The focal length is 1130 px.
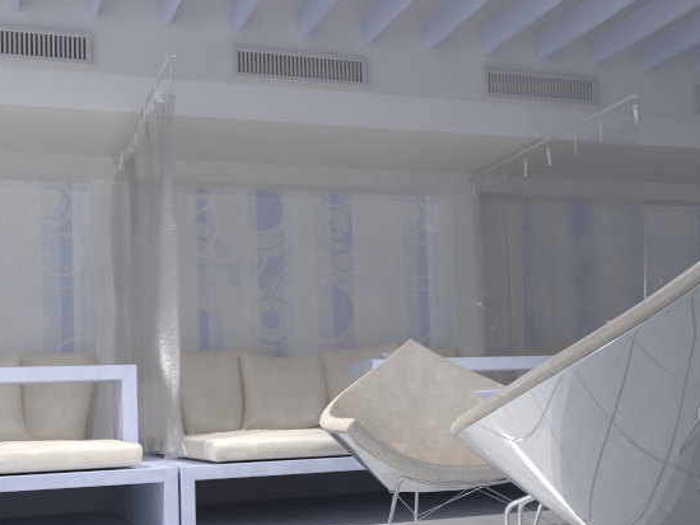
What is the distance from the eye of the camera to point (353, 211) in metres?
7.27

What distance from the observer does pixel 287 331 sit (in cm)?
704

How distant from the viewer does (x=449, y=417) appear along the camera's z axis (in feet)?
13.4

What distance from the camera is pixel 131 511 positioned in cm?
550

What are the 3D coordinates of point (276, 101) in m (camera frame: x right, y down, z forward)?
(-0.37, -0.83, 5.95)

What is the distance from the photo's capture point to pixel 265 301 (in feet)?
23.0

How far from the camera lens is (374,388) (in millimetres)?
4094

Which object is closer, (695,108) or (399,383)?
(399,383)

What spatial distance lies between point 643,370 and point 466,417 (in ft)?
1.36

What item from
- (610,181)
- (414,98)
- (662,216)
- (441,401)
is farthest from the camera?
(662,216)

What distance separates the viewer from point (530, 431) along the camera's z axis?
7.10 feet

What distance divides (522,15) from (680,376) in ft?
13.6

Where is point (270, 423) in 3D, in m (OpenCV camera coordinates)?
(-0.45, 0.92, 6.43)

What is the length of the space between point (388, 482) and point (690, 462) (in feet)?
5.84

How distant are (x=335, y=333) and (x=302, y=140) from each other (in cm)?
137

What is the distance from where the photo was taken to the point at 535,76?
21.0ft

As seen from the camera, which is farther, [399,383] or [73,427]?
[73,427]

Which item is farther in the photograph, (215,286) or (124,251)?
(215,286)

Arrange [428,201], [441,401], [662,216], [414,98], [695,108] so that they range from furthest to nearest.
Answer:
[662,216] > [428,201] > [695,108] > [414,98] > [441,401]

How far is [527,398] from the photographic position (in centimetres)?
213

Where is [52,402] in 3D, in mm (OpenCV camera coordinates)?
(-1601, 763, 6266)

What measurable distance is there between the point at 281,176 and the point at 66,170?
1234 mm

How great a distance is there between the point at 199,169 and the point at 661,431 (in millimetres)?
5023
